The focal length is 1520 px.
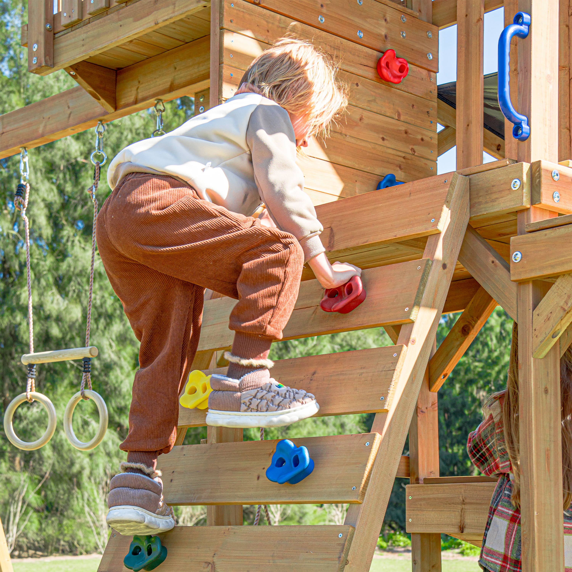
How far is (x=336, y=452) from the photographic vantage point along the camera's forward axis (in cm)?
464

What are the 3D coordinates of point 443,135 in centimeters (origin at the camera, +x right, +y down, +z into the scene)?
(116, -111, 1124)

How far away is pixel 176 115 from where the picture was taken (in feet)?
98.4

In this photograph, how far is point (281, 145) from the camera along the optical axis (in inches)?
191

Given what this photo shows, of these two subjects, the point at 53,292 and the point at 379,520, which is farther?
the point at 53,292

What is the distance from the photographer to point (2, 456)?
82.1 ft

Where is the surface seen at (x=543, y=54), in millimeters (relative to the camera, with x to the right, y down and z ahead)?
(909, -817, 5375)

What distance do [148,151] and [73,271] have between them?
21.3m

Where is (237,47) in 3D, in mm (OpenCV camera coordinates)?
(-216, -1066, 6812)

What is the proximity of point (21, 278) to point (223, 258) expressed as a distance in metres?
21.9

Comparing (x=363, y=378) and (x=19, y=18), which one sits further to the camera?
(x=19, y=18)

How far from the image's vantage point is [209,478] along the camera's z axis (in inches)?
205

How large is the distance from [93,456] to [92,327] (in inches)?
89.7

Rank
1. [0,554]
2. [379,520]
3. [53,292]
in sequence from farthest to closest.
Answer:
[53,292] > [0,554] > [379,520]

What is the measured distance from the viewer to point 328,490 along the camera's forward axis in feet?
14.7

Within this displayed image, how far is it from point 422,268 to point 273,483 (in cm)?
90

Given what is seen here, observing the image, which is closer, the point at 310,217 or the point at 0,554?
the point at 310,217

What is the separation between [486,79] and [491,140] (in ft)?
1.59

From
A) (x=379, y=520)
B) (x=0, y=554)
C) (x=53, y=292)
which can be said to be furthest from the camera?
(x=53, y=292)

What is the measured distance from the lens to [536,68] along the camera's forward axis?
5332 millimetres

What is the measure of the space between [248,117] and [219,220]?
405mm

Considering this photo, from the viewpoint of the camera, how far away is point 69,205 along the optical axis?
27437mm

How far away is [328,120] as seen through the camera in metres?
5.38
